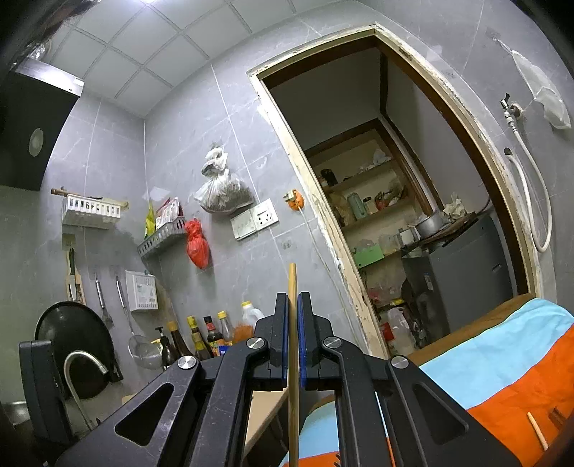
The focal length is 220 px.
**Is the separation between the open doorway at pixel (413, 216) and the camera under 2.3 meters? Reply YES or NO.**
YES.

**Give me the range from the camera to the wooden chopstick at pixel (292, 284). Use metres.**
About 0.14 meters.

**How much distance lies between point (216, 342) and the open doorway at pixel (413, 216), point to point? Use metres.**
About 1.90 meters.

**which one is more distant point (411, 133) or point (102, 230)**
Point (411, 133).

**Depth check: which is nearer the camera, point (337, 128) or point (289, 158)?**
Point (289, 158).

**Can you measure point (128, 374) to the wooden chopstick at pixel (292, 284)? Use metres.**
About 0.82 meters.

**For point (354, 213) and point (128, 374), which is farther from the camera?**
Point (354, 213).

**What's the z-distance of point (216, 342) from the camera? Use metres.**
About 0.72 meters.

